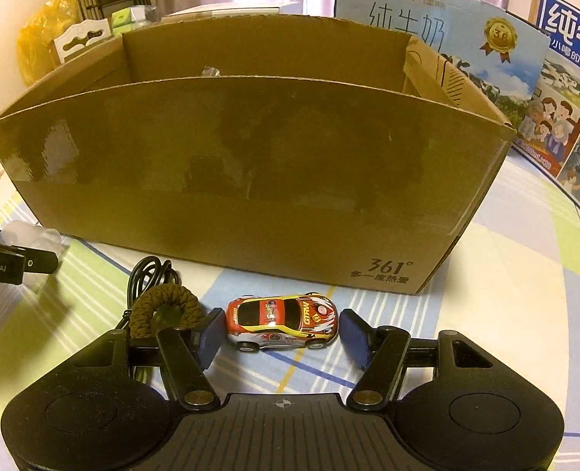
Which object lies further away from the lens, the surface at (370, 99) or the surface at (279, 317)?
Answer:
The surface at (279, 317).
Which object lies further away from the lens, the surface at (203, 15) or the surface at (301, 310)?
Answer:
The surface at (203, 15).
Which object lies further away from the lens, the surface at (328, 336) or the surface at (454, 436)?
Answer:
The surface at (328, 336).
What's the length of the vector from the surface at (301, 310) to the surface at (302, 258), in inches? Round it. Say it as you would aloud.
Answer:
One inch.
The surface at (302, 258) is less than 9 inches from camera, true?
Answer:
Yes.
